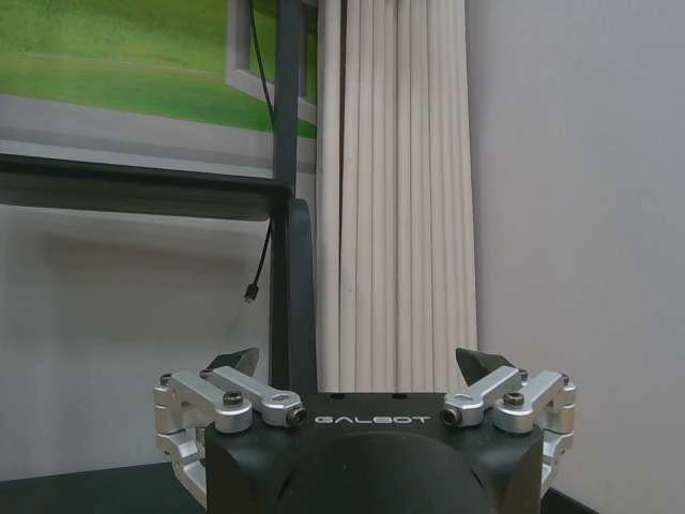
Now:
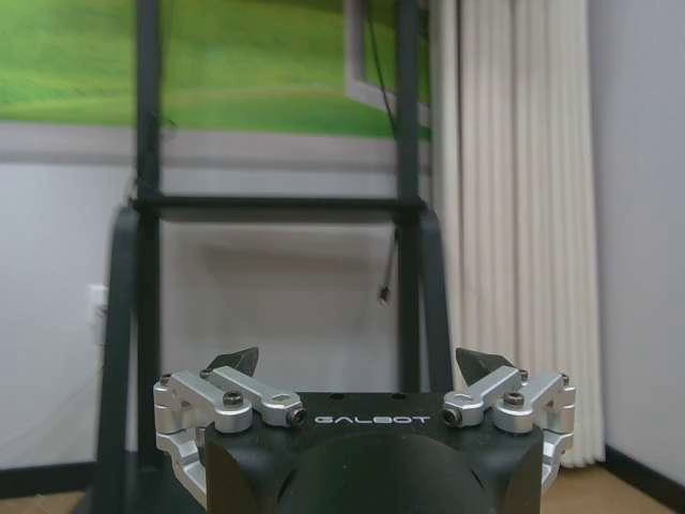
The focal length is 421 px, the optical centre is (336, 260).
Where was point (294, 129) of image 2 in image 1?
[165, 111]
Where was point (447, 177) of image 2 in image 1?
[327, 172]
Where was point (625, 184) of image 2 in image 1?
[499, 191]
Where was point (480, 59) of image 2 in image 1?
[363, 57]
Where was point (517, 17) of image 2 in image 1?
[400, 22]
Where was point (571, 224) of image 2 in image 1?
[450, 228]
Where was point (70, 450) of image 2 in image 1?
out of view
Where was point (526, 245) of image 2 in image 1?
[406, 247]
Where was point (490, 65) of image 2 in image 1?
[373, 65]
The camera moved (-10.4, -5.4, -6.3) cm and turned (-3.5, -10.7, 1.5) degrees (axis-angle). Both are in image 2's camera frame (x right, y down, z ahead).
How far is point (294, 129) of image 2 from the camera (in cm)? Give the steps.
Same point in image 1: (165, 111)
Lens distortion: small
Corrected for the turn = (165, 111) rotated by (3.5, 10.7, -1.5) degrees = (244, 94)
Disparity in x = 244 - 294 = -50 px
Pixels from centre = 244 - 336 = -92 px
Depth = (focal length * move right - pixels from centre * move ahead) / disparity = (421 * (-10.4) - (-92) * (-6.3)) / (-50) = (-4378.4 - 579.6) / (-50) = -4958 / (-50) = 99.2 cm
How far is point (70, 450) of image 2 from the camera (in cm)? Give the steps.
Same point in image 1: out of view, so can't triangulate
Depth by eye ~ 88.8 cm
